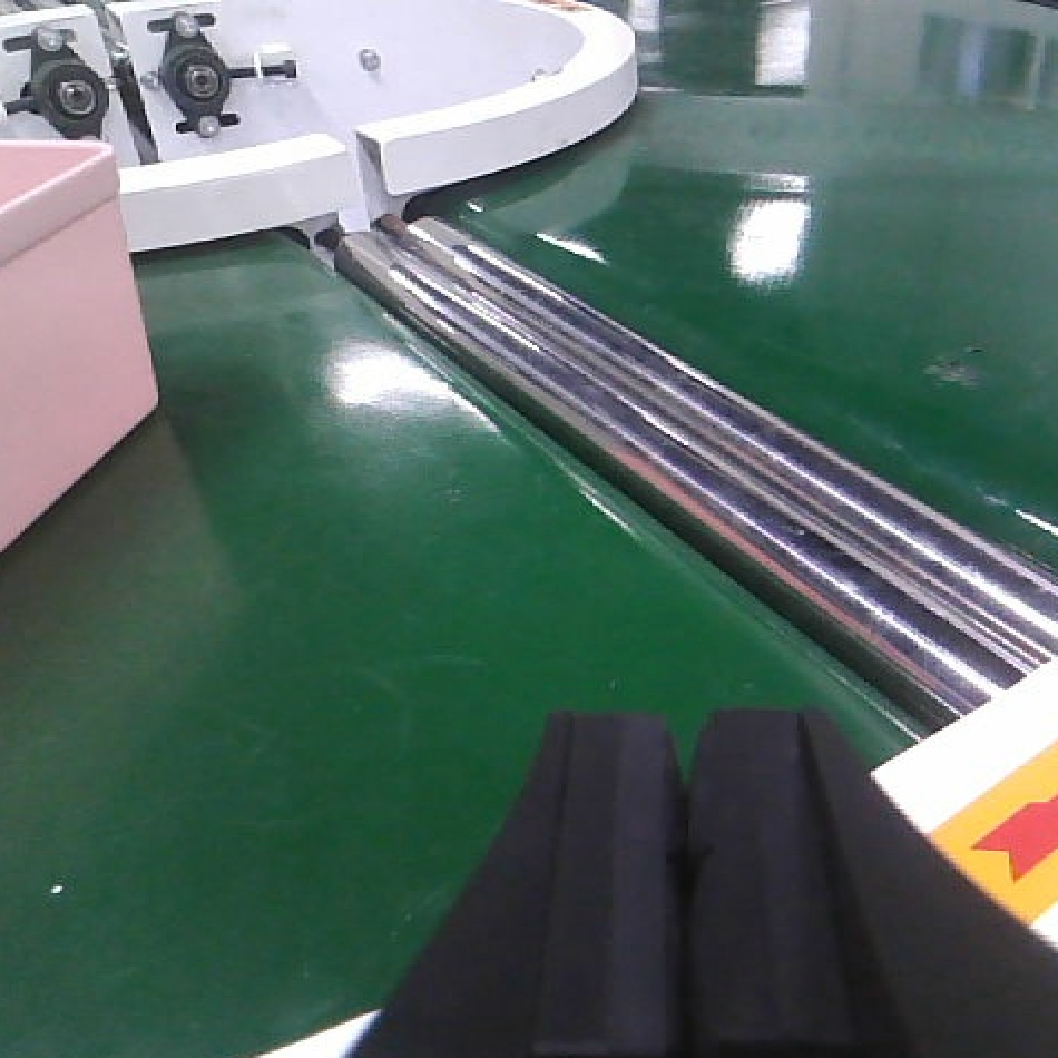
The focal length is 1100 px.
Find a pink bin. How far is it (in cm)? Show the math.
Location: (50, 335)
Opposite edges: (64, 141), (64, 493)
Apparent span = 493 − 141 = 352 px
Real span ≈ 12.6 cm
Depth = focal length × real span ÷ apparent span = 1100 × 12.6 ÷ 352 = 39.4 cm
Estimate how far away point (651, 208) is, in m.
0.631
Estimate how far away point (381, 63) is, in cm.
107.0
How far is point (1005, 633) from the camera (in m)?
0.343
